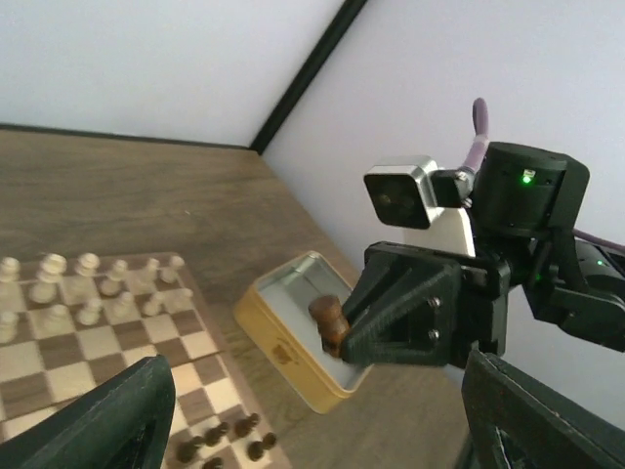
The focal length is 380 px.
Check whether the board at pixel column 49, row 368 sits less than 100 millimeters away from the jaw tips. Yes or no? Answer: no
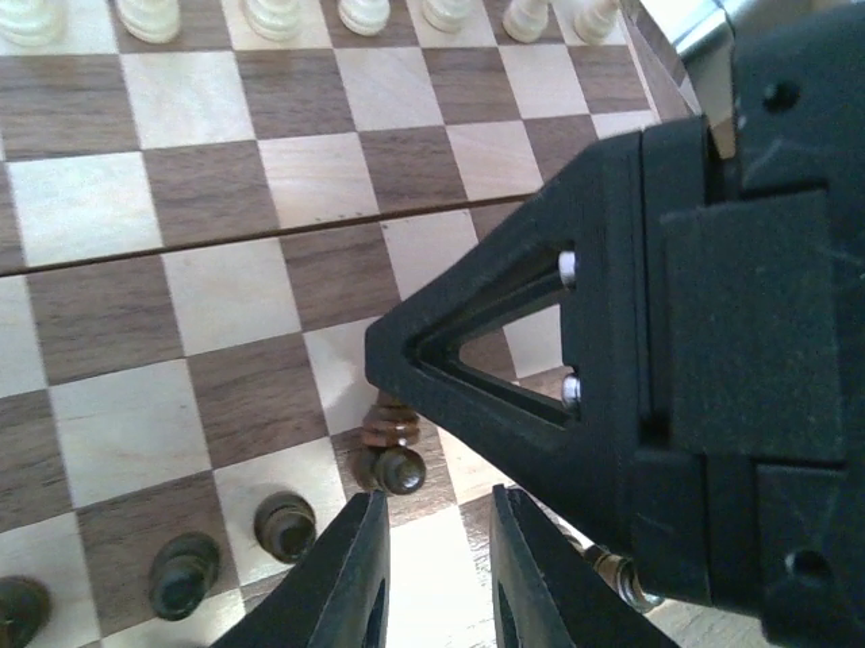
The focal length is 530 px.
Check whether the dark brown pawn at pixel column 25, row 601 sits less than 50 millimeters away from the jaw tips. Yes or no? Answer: no
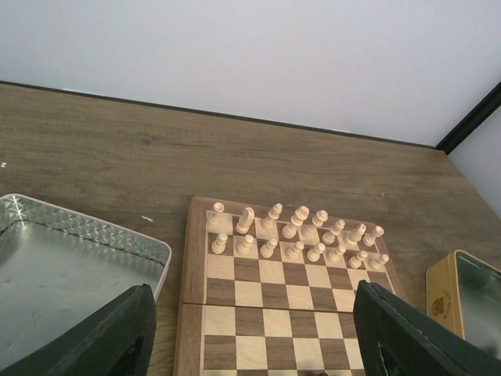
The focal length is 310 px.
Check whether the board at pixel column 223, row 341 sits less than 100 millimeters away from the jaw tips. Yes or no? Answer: no
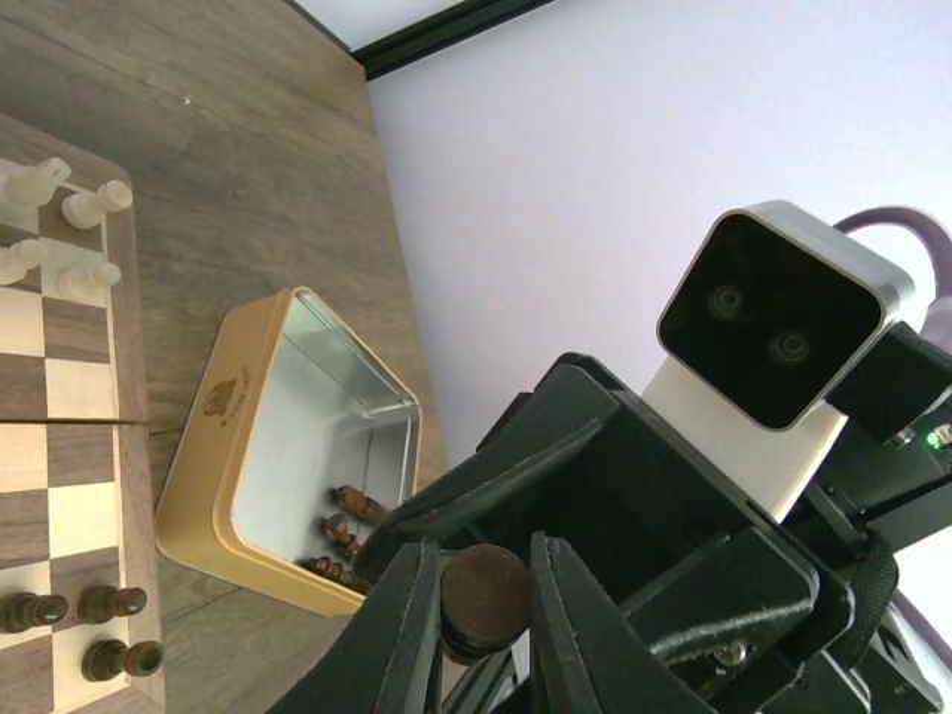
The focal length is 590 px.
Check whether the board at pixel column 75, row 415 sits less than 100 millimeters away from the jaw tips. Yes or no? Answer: no
